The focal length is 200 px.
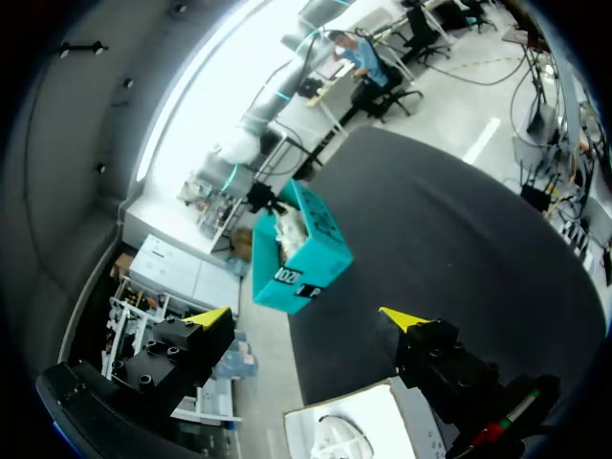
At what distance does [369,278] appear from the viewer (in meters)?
0.470

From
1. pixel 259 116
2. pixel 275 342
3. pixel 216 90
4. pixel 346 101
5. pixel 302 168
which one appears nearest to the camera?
pixel 259 116

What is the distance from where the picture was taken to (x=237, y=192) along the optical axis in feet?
1.992

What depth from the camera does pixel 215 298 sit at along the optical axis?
9.160 ft

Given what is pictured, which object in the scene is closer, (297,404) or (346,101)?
(297,404)

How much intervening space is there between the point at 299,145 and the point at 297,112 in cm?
55.3

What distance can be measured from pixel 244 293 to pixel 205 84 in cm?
341.1

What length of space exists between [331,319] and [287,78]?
2.244ft

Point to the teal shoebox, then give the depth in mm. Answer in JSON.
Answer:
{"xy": [300, 254], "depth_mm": 485}

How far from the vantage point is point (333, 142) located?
9.850ft

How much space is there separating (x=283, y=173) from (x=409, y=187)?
9.868 feet

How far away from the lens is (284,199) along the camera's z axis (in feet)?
2.738

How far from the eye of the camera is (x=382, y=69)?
148.1cm

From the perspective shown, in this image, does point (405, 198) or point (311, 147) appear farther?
point (311, 147)

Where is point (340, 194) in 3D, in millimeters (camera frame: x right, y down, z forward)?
(128, -149, 735)

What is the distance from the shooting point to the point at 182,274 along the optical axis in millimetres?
2648

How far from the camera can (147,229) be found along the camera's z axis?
105.81 inches

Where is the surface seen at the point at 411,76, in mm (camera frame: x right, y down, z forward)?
(1452, -2190, 1849)
